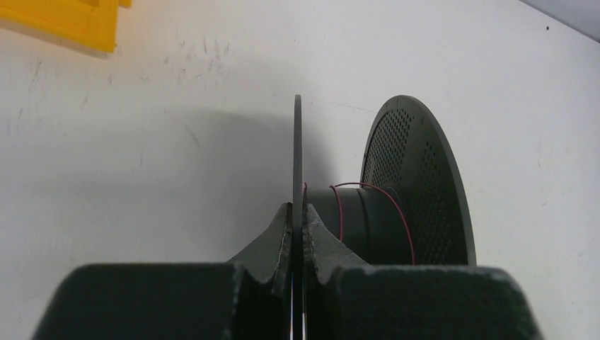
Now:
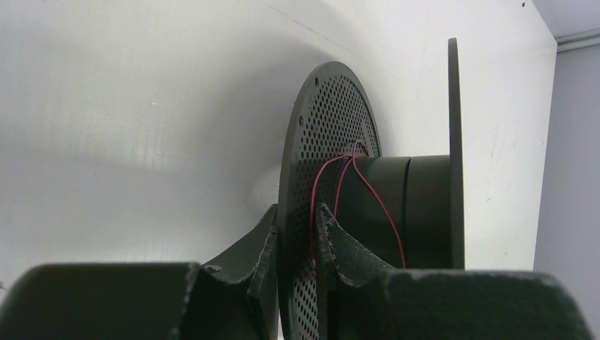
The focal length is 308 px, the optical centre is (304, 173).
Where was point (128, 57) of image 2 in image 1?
[264, 152]
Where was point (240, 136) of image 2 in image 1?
[326, 184]
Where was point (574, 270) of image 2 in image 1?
out of view
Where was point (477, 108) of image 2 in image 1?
[513, 127]
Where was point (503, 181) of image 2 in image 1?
[559, 186]
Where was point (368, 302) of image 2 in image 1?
on the gripper
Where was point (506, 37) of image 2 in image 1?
[533, 60]
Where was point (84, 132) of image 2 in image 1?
[249, 195]
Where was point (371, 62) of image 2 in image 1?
hidden
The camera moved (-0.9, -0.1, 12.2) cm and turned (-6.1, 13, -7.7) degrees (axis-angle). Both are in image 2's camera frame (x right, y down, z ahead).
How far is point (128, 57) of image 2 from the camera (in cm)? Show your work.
Same point in image 1: (264, 152)
Lens distortion: small
Without the rotation = (264, 152) rotated by (6.1, -13, 7.7) degrees = (194, 106)
Parallax in x = 194 - 128 = 66 px
Pixels from centre = 194 - 304 = -110 px
Depth = (focal length * move right - pixels from centre * move ahead) / parallax = (308 * (-0.9) - (-110) * 12.2) / 66 = (-277.2 - (-1342)) / 66 = 1064.8 / 66 = 16.1 cm
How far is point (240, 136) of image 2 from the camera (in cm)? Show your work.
Same point in image 1: (326, 184)
Lens distortion: small
Without the rotation = (326, 184) rotated by (6.1, -13, 7.7) degrees = (256, 149)
Parallax in x = 256 - 240 = 16 px
Pixels from centre = 256 - 304 = -48 px
Depth = (focal length * move right - pixels from centre * move ahead) / parallax = (308 * (-0.9) - (-48) * 12.2) / 16 = (-277.2 - (-585.6)) / 16 = 308.4 / 16 = 19.3 cm
